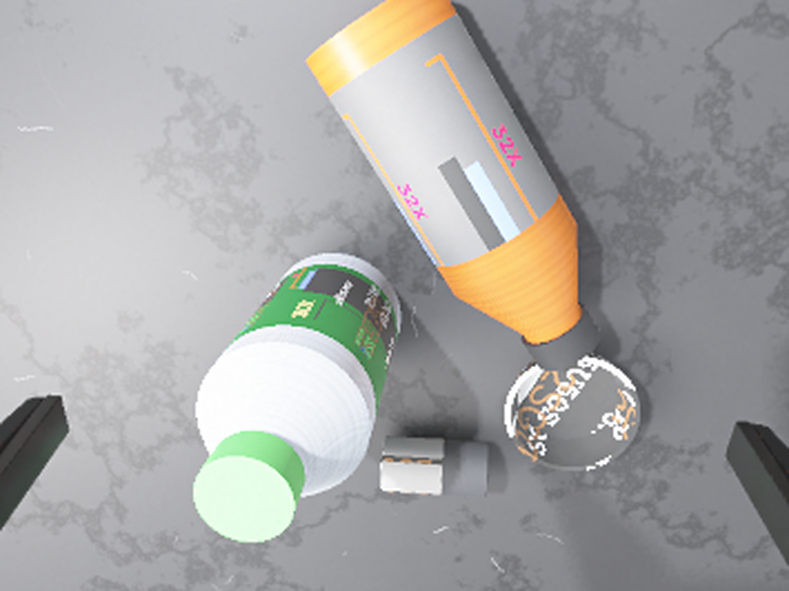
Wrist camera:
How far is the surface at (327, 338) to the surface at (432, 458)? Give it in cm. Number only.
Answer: 11.3
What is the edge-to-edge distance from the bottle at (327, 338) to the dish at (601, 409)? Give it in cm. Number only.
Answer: 5.5
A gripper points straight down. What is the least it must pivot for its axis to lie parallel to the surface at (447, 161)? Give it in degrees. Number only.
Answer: 87
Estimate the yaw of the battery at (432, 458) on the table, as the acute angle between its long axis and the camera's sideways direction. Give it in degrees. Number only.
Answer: 0
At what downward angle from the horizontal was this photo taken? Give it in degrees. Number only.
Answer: 67
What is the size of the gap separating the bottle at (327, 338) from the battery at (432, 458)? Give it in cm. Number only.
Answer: 3.4
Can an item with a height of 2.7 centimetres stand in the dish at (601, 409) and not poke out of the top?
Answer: No
